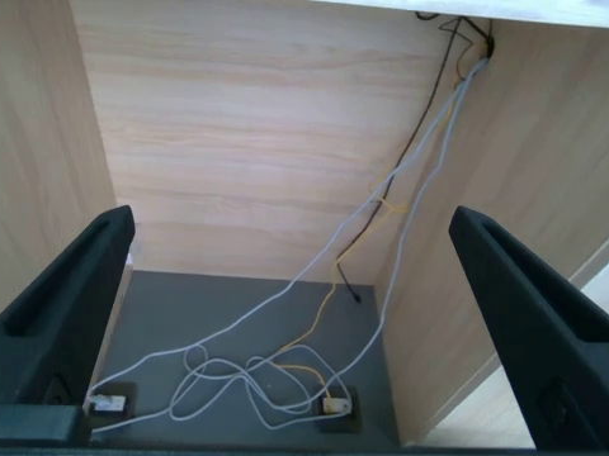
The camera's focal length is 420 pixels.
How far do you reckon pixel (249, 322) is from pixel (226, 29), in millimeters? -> 718 millimeters
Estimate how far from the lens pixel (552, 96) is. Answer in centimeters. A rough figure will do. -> 61 centimeters
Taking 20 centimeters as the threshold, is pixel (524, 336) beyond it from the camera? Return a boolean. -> false
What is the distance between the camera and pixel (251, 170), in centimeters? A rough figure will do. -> 96 centimeters
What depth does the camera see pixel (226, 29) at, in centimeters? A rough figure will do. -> 75 centimeters
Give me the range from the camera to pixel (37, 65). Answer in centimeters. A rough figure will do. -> 61 centimeters
